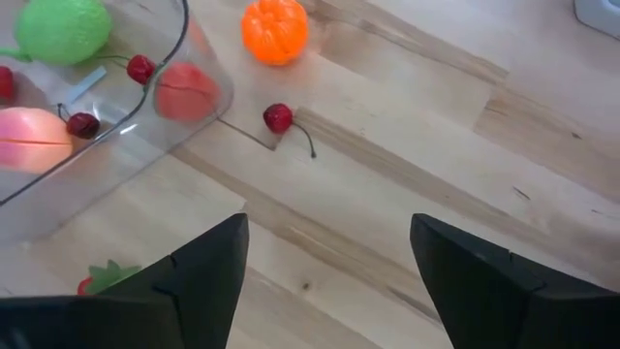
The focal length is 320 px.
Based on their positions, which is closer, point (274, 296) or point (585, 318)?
point (585, 318)

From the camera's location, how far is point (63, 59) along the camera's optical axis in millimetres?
249

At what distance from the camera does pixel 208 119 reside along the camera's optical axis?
26.0 centimetres

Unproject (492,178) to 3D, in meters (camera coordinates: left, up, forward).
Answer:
(-0.138, -0.003, 0.238)

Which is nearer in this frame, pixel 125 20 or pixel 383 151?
pixel 383 151

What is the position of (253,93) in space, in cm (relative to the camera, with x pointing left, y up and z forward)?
(4.7, 6.7, 26.3)

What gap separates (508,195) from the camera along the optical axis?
235 millimetres

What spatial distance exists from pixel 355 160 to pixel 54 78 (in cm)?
27.6

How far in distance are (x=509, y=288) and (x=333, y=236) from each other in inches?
7.17

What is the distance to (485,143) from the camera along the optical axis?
241mm

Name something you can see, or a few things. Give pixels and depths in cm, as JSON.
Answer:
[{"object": "tupperware", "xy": [145, 145], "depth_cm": 26.5}, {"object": "strawberry", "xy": [102, 277], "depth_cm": 23.9}]

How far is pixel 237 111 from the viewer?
0.262 meters

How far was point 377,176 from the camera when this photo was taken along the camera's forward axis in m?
0.246

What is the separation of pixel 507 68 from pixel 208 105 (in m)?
0.236

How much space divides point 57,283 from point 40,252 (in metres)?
0.031

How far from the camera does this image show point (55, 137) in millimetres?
243

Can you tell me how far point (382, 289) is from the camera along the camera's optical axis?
0.236 meters

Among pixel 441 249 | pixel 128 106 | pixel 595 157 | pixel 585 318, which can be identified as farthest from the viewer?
pixel 128 106
